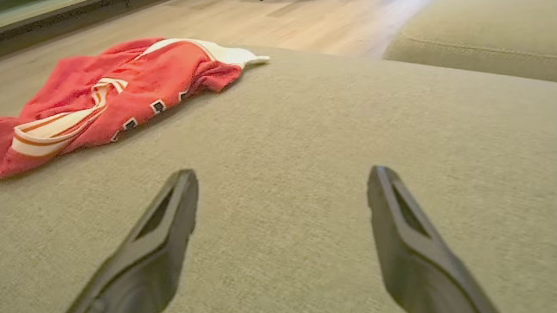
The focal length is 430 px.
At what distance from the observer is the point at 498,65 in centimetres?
58.1

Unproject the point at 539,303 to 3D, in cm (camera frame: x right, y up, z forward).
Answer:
(12.5, -7.1, 20.5)

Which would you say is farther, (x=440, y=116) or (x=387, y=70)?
(x=387, y=70)

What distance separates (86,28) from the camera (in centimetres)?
219.6

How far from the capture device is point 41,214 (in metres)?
0.326

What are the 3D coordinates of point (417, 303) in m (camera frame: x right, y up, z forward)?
(0.026, -0.027, 0.080)

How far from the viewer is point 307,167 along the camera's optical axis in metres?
0.316

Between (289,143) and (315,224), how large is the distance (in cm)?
9.4

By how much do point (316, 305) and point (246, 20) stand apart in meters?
1.952

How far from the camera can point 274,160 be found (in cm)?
32.9

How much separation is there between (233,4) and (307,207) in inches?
85.87

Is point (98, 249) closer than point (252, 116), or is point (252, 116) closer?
point (98, 249)

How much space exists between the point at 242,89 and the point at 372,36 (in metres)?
1.315

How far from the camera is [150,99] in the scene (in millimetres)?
405

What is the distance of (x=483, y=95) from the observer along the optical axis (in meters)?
0.384

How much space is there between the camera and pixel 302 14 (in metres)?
2.001

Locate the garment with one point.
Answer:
(92, 101)

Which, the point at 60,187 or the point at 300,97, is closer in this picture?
the point at 60,187
